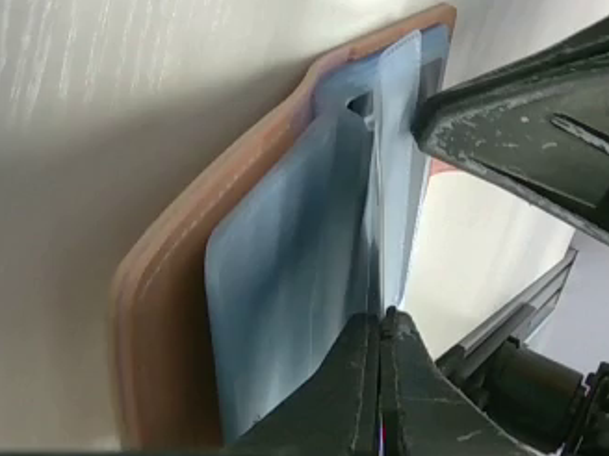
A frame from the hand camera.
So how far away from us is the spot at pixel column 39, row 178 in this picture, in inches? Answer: 4.2 inches.
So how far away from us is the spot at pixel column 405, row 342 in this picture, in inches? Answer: 4.8 inches.
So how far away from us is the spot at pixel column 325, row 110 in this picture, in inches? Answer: 6.0 inches.
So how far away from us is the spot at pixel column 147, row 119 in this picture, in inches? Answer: 4.8 inches.
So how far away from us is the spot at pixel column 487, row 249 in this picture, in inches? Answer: 15.3 inches.
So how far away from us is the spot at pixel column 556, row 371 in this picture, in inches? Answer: 18.7 inches.
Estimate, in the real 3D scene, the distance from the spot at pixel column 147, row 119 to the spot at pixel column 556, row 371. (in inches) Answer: 16.6 inches.
